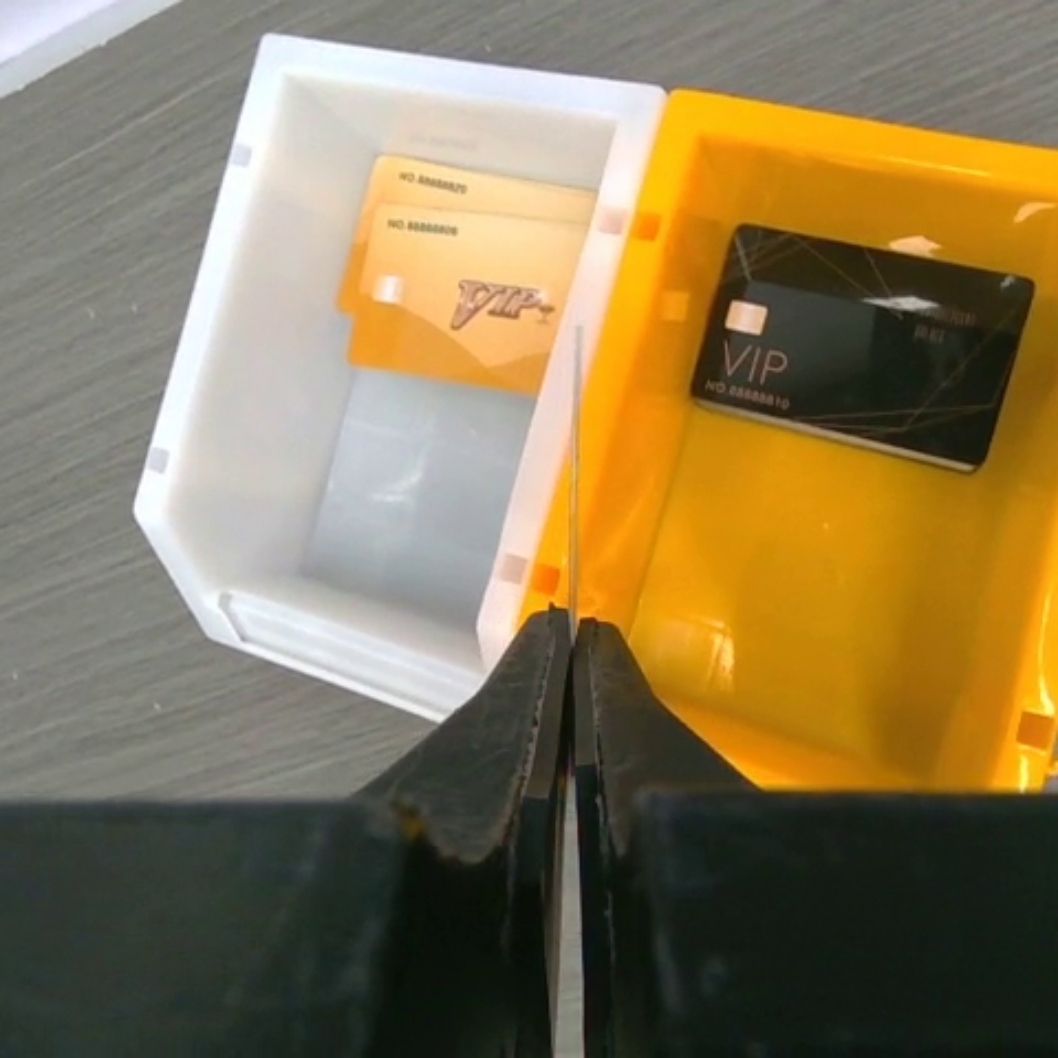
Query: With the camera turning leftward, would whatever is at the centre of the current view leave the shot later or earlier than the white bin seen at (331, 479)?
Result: earlier
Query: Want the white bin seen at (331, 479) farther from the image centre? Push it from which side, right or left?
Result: right
